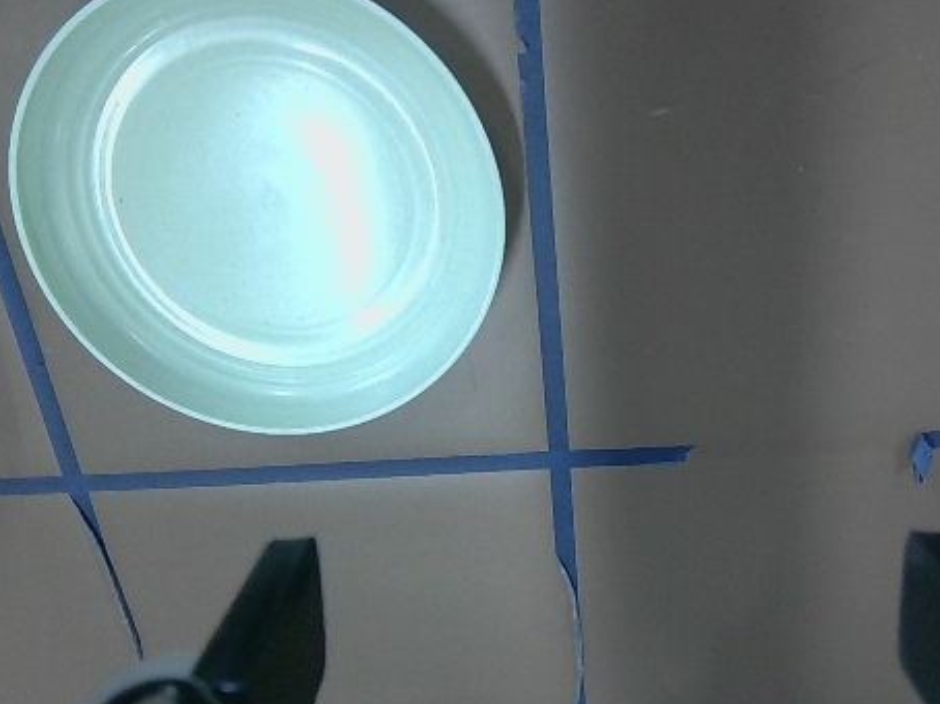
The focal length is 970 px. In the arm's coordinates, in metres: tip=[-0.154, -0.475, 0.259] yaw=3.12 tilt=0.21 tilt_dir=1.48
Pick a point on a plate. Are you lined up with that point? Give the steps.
Plate: pixel (255, 181)
Going straight down, the gripper lands at: (589, 161)
Offset right in the picture ≈ -0.136 m
Offset up in the picture ≈ -0.006 m
Picture right, in the arm's axes = (cos(yaw), sin(yaw)) = (cos(3.12), sin(3.12)) = (-1.000, 0.022)
Picture up, in the arm's axes = (-sin(yaw), cos(yaw)) = (-0.022, -1.000)
Move = offset right * picture right + offset up * picture up = -0.136 * (-1.000, 0.022) + (-0.006) * (-0.022, -1.000) = (0.136, 0.003) m
New position = tip + move = (-0.154, -0.475) + (0.136, 0.003) = (-0.018, -0.472) m
Length of the move = sqrt(0.136^2 + 0.003^2) = 0.136 m
Lined up (within 0.02 m)? 0.136 >= 0.02, so no
